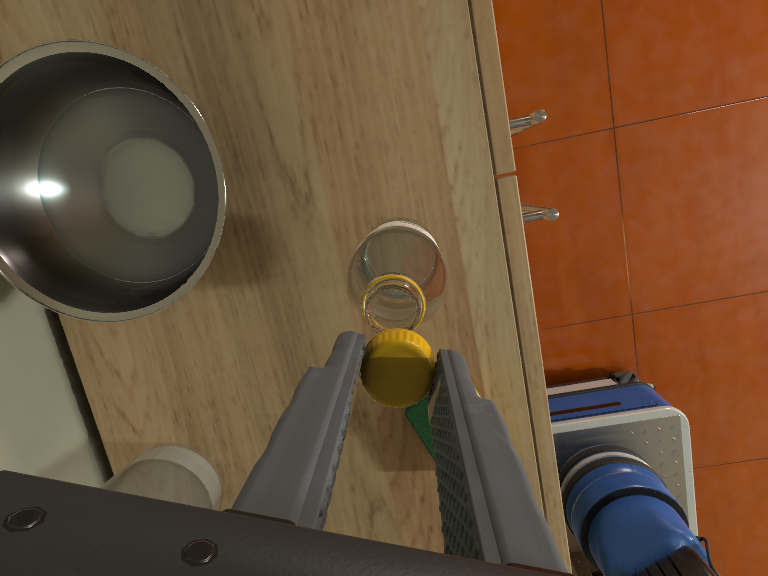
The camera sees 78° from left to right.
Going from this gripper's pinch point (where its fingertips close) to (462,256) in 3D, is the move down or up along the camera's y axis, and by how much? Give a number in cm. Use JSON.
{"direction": "up", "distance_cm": 6.2}

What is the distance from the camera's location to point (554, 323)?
1.255 m

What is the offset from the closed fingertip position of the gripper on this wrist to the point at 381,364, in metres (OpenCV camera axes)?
(-0.007, -0.003, -0.012)

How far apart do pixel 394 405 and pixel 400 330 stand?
0.102 feet

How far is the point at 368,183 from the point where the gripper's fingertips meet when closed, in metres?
0.250

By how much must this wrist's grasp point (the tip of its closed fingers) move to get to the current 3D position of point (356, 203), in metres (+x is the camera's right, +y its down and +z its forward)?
(-0.030, -0.109, 0.220)

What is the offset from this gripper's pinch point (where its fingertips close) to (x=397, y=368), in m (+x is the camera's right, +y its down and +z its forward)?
(0.000, -0.001, -0.012)

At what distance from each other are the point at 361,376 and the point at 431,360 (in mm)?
29

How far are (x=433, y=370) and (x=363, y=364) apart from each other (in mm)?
29

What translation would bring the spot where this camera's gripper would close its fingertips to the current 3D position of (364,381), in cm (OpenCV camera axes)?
(-1.4, 0.4, -1.0)

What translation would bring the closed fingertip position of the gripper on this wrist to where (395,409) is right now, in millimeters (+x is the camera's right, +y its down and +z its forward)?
(6, 84, 259)

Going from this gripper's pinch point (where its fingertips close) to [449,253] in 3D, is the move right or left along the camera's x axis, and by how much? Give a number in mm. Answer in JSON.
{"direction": "right", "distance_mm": 53}

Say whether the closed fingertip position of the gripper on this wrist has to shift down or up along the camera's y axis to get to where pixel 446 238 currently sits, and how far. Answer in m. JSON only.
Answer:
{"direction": "up", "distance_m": 0.078}

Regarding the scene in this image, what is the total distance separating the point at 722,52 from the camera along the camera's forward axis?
1.100m

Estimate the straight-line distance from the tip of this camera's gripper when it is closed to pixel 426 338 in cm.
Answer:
24.5

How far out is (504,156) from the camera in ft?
1.351

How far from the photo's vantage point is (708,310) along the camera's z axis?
122.6 cm

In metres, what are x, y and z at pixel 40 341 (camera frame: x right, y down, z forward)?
(-0.332, 0.052, 0.461)

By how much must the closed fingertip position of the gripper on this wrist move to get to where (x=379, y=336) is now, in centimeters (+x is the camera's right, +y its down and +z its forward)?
(-0.8, -1.4, -0.6)

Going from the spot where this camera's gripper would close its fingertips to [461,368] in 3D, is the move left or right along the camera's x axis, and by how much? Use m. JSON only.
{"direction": "right", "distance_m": 0.024}
